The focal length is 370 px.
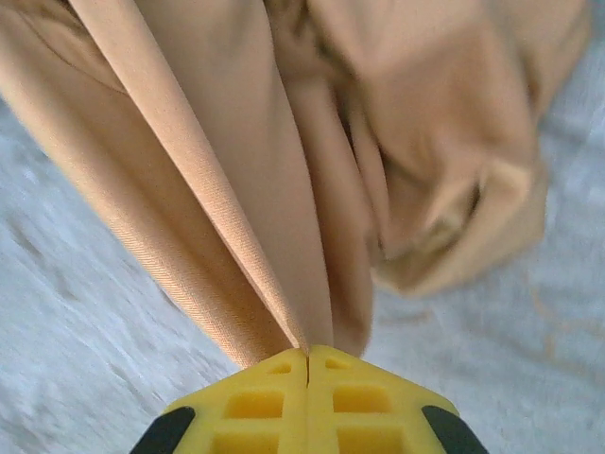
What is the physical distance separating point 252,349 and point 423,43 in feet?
0.401

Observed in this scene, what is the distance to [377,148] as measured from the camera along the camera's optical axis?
0.512 feet

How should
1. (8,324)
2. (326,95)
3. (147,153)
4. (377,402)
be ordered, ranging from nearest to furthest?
(377,402) → (147,153) → (326,95) → (8,324)

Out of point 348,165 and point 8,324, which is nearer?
point 348,165

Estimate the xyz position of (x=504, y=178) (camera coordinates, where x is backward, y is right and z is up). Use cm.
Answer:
(-13.0, 7.1, 1.7)

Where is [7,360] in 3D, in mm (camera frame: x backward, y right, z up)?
(-268, -218, -98)

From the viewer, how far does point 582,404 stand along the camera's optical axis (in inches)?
5.12

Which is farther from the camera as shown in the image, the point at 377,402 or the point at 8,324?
the point at 8,324

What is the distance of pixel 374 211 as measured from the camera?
15.1cm

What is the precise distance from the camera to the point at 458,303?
0.501 feet

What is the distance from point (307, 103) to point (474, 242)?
85 mm

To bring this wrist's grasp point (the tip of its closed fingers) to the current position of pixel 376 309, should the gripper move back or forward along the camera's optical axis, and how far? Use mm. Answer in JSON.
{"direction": "forward", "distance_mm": 73}

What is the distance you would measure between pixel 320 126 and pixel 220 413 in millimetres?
113

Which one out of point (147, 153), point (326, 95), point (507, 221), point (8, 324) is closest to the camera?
point (147, 153)

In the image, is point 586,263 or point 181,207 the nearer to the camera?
point 181,207

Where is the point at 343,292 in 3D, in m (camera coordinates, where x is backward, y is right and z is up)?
(-0.135, 0.015, -0.024)

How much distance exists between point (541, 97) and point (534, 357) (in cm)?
10.2

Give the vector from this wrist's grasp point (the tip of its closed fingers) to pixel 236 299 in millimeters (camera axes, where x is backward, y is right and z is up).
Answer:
(-7, -19, 16)

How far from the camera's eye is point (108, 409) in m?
0.220

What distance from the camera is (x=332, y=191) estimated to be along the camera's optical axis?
141mm

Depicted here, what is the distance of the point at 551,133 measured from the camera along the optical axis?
0.492 ft

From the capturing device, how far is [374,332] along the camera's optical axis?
164 millimetres

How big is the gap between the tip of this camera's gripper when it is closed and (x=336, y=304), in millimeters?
44

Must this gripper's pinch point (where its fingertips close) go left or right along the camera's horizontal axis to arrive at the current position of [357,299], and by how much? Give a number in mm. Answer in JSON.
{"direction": "right", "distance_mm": 19}

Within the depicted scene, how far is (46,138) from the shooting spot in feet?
0.292

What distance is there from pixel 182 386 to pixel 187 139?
0.166 metres

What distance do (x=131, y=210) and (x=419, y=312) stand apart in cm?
12.1
